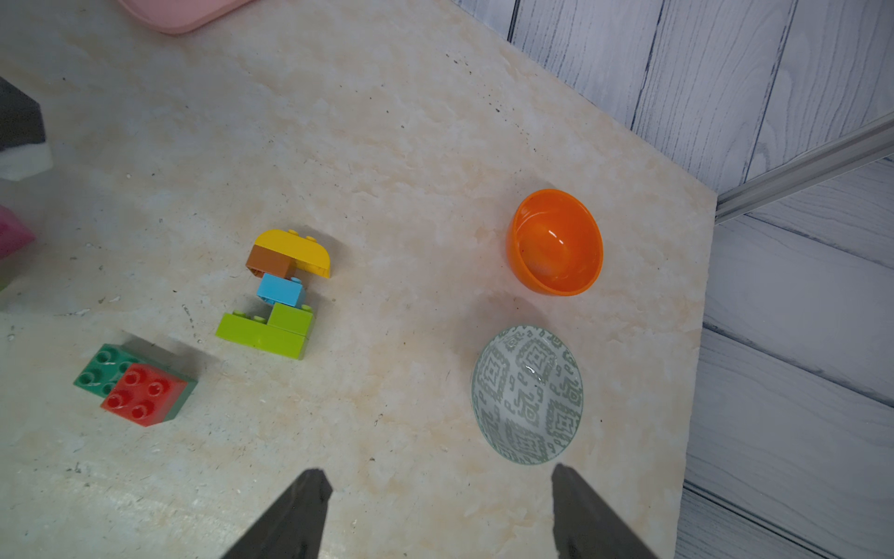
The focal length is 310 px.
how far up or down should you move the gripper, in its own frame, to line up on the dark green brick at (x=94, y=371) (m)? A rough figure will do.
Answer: down: 0.06
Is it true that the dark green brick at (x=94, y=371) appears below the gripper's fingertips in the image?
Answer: no
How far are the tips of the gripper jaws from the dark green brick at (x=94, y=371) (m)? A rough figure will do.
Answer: 0.29
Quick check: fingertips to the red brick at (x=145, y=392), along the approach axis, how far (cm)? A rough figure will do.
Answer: 11
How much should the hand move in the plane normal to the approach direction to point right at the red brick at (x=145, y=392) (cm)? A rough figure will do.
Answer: left: 21 / down: 7
